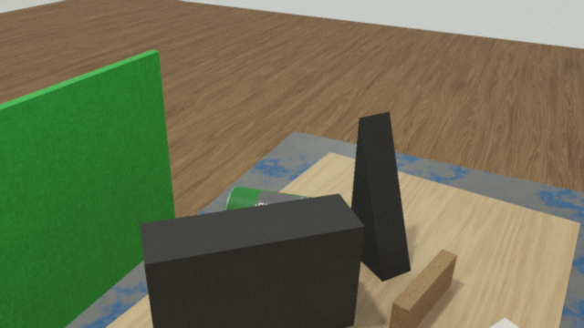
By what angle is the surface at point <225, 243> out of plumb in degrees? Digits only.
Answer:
90
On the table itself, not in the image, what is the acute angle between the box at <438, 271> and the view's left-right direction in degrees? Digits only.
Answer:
51
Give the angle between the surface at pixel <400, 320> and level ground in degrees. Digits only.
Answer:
90
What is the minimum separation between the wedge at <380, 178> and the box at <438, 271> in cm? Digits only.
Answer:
3.2
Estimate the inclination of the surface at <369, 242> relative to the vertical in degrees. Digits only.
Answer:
0
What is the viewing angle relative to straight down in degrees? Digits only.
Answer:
62
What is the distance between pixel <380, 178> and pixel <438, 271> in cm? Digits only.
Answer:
12.8
